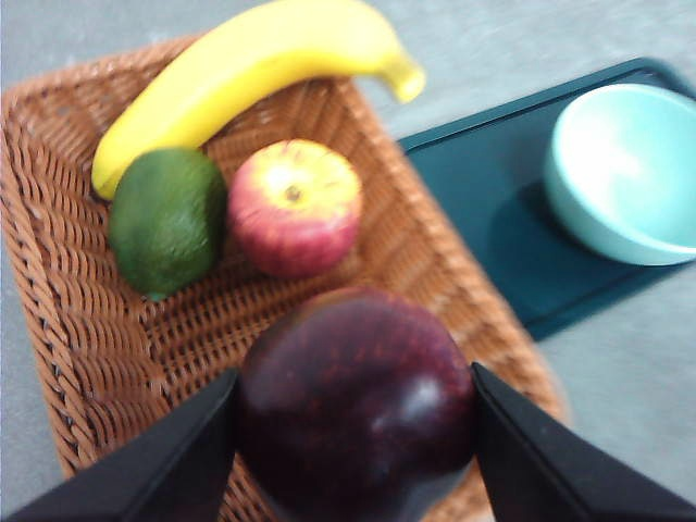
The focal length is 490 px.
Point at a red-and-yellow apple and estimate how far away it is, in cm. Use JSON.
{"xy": [296, 208], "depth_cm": 23.9}
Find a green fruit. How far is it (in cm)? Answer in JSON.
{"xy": [166, 221], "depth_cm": 24.2}
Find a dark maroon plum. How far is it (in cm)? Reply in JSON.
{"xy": [356, 401], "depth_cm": 9.8}
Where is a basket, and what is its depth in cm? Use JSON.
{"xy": [54, 327], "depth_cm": 21.6}
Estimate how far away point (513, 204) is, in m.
0.34
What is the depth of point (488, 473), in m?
0.11
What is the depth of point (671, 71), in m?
0.41
